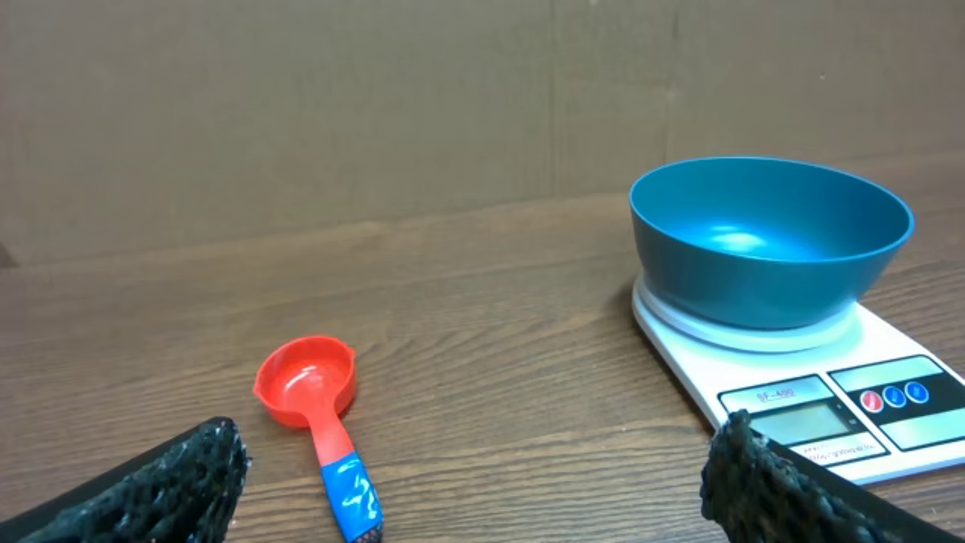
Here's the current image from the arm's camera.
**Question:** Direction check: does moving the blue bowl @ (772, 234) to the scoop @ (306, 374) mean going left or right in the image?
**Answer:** left

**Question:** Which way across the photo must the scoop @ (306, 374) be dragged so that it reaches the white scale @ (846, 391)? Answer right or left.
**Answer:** right

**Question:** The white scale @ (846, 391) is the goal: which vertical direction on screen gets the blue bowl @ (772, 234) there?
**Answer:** down

